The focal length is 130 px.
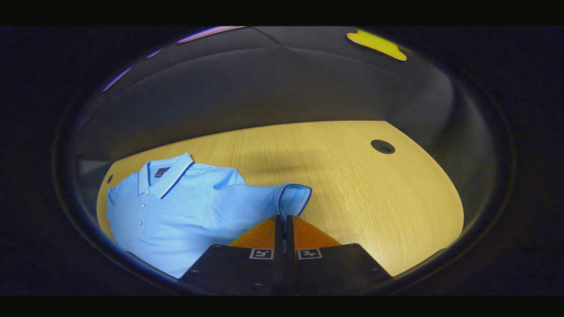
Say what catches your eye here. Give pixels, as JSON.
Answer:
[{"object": "curled-up cuff", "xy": [296, 197]}, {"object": "shirt", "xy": [176, 207]}]

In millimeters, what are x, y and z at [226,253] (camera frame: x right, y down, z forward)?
(-36, 61, 61)

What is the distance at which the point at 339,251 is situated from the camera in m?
0.06

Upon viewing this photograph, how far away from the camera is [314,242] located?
3.31 inches

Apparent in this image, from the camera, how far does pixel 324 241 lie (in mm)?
84

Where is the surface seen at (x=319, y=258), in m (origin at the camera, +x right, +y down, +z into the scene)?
(0.022, 0.061, 0.058)

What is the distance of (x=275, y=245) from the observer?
3.20 inches

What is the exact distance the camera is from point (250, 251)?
0.07 metres

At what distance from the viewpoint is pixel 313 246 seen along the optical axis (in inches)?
3.07

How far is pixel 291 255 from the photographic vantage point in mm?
69

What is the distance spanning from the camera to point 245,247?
7.7 cm
